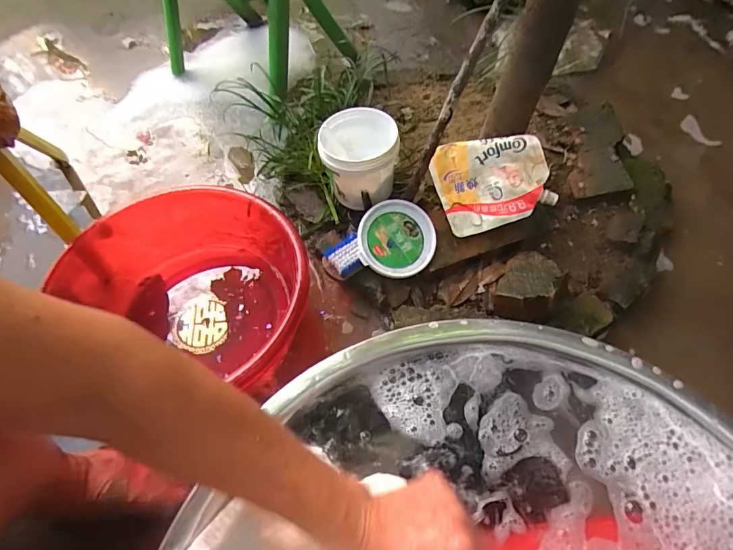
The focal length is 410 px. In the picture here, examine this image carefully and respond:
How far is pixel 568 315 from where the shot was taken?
0.622 m

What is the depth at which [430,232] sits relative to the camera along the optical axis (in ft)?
2.190

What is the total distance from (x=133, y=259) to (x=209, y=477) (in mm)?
578

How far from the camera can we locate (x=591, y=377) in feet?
1.513

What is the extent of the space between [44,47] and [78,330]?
1125mm

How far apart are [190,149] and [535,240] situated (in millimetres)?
679

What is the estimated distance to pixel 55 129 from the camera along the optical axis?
899 mm

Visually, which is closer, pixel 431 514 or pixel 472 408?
pixel 431 514

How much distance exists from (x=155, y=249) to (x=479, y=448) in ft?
2.033

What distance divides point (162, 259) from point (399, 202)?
434 millimetres

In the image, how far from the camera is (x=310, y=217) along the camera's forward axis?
0.703 metres

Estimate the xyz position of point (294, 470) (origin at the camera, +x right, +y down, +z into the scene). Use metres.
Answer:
(-0.050, 0.136, 0.285)

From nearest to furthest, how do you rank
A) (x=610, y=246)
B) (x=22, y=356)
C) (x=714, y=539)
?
1. (x=22, y=356)
2. (x=714, y=539)
3. (x=610, y=246)

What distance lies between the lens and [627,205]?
73.4 cm

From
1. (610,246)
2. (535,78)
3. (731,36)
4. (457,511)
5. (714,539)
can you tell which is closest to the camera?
(457,511)

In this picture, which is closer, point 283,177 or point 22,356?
point 22,356

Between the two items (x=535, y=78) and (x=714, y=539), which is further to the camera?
(x=535, y=78)

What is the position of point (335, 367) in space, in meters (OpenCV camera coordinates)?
(-0.034, 0.101, 0.450)

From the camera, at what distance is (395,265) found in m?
0.646

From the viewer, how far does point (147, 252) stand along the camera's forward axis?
0.728 meters

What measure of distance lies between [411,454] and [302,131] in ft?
2.013

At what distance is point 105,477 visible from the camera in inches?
19.04

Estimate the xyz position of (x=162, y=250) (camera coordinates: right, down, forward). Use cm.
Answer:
(-36.2, -4.4, 72.7)
